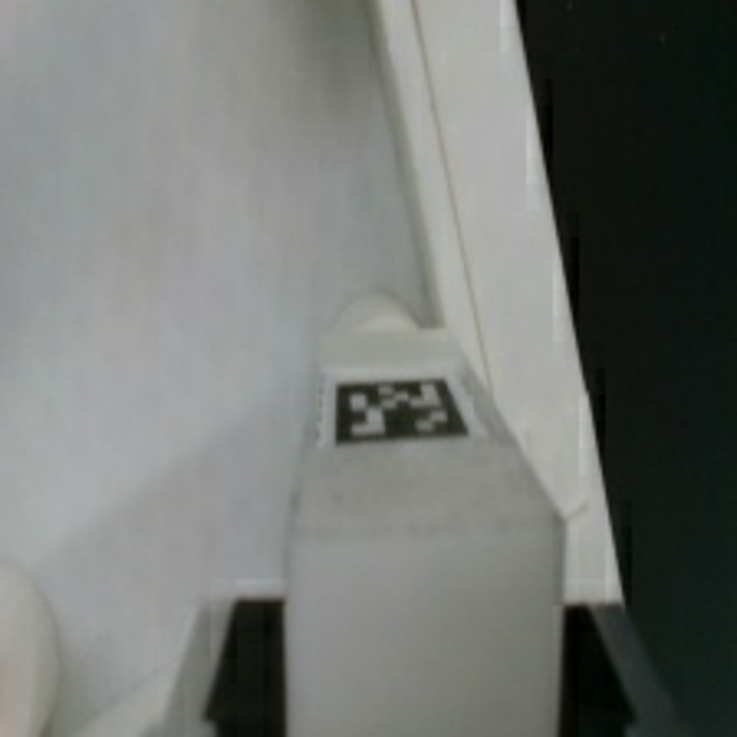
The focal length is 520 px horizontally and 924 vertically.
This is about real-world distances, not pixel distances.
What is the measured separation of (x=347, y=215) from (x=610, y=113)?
0.075m

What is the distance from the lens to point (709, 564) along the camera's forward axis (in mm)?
161

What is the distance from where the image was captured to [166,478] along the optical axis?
0.148m

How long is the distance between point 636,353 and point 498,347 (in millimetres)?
57

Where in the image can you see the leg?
(409, 528)

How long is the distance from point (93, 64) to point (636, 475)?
0.165 meters

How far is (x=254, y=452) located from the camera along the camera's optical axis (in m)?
0.149

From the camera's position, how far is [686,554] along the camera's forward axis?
0.526 ft

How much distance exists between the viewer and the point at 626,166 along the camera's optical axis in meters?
0.146

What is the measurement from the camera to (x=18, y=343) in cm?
14.2

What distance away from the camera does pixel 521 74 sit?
0.373 feet

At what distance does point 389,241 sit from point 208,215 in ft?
0.162

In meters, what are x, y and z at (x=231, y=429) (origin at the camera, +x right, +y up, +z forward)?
(-0.040, -0.011, 0.148)

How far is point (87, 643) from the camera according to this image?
15.2 cm

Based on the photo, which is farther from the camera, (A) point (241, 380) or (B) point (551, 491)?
(A) point (241, 380)

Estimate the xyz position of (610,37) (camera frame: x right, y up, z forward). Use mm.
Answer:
(65, 50, 142)

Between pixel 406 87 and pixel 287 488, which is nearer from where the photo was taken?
pixel 406 87
